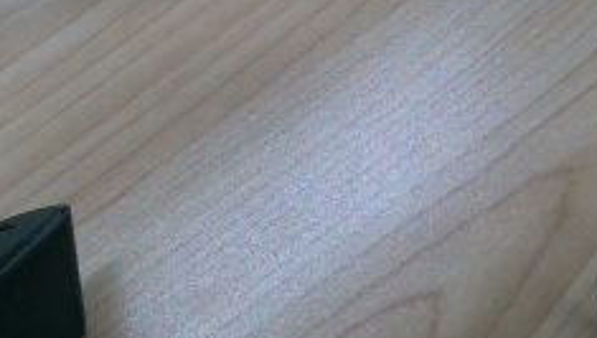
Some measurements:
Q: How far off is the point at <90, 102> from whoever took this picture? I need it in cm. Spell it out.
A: twelve centimetres
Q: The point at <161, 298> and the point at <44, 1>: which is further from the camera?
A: the point at <44, 1>
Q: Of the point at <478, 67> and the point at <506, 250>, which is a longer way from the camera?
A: the point at <478, 67>
